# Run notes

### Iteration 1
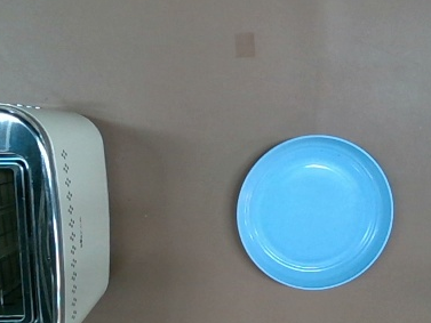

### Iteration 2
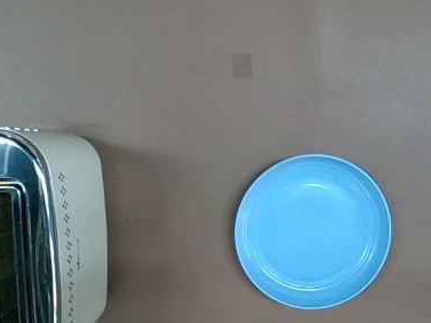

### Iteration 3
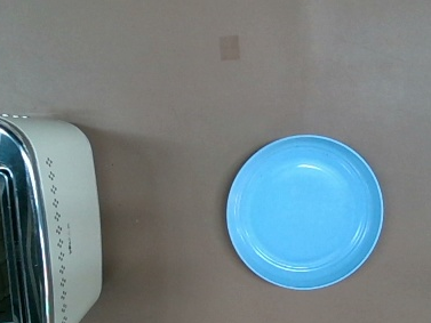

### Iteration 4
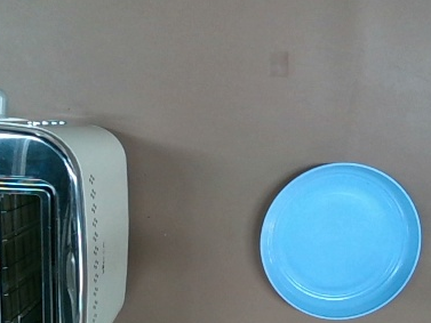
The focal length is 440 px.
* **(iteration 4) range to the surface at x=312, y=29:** 526 mm
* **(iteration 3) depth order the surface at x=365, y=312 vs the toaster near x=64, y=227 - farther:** The surface at x=365, y=312
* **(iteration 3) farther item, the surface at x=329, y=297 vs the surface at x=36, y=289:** The surface at x=329, y=297
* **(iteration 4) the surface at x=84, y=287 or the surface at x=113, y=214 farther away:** The surface at x=113, y=214
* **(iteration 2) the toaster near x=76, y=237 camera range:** 447 mm
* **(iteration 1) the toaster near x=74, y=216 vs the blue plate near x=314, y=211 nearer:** The toaster
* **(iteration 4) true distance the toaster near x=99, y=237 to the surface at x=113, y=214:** 58 mm
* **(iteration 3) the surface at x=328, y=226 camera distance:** 563 mm
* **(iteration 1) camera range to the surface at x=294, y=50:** 556 mm
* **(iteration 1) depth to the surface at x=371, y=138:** 561 mm
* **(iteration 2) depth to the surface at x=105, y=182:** 572 mm
